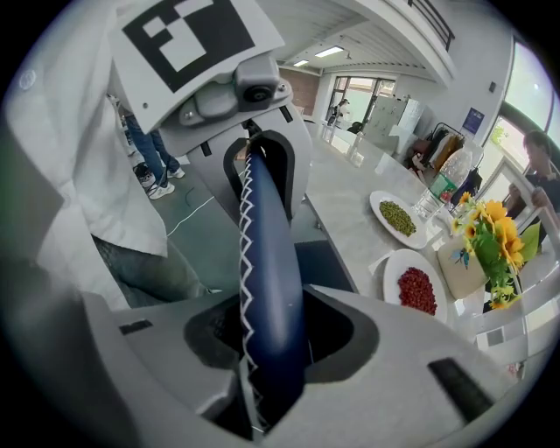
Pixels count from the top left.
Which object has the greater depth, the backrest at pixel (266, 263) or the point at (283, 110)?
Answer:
the point at (283, 110)
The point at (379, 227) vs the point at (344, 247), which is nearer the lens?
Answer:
the point at (344, 247)
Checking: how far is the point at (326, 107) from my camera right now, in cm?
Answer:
428.7 centimetres
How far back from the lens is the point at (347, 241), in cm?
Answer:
17.6 centimetres
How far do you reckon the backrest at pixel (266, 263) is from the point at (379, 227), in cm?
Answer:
23.2 centimetres
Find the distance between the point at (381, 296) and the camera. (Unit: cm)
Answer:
12.7 centimetres
